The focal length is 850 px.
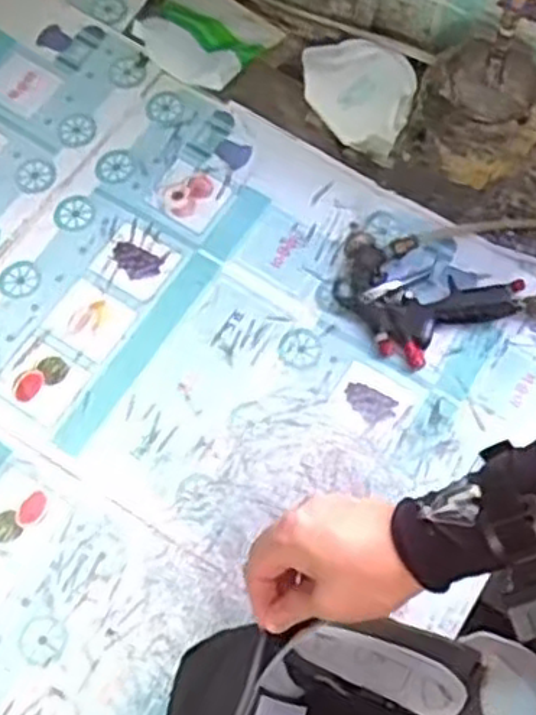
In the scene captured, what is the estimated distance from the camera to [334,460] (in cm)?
75.1

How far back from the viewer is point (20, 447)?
0.77 metres

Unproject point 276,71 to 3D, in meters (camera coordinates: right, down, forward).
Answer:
(0.010, -0.298, 0.889)

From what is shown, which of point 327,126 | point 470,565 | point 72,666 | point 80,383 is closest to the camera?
point 470,565

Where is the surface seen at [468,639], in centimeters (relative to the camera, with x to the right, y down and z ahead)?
(14.4, 20.2, 60.2)

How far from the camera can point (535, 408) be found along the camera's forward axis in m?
0.77

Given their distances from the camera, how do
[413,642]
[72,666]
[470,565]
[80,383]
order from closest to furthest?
[470,565], [413,642], [72,666], [80,383]

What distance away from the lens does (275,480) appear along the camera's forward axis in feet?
2.45

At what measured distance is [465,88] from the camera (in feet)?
2.45

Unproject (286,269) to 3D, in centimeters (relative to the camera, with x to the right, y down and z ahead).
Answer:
(1.9, -8.5, 82.2)

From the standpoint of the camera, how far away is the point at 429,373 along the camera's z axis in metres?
0.78

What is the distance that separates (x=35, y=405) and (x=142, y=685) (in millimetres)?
259

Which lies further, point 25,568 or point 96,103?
point 96,103

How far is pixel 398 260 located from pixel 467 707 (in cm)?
40.8

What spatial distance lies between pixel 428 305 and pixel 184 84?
344 millimetres

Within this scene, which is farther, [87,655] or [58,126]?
[58,126]

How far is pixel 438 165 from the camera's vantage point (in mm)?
834

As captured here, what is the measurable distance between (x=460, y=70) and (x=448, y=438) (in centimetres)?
33.3

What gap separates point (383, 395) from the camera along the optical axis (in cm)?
77.1

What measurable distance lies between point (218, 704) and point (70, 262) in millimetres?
425

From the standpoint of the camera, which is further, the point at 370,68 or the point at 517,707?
the point at 370,68

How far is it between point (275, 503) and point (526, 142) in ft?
1.30

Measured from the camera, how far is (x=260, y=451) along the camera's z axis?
755 mm
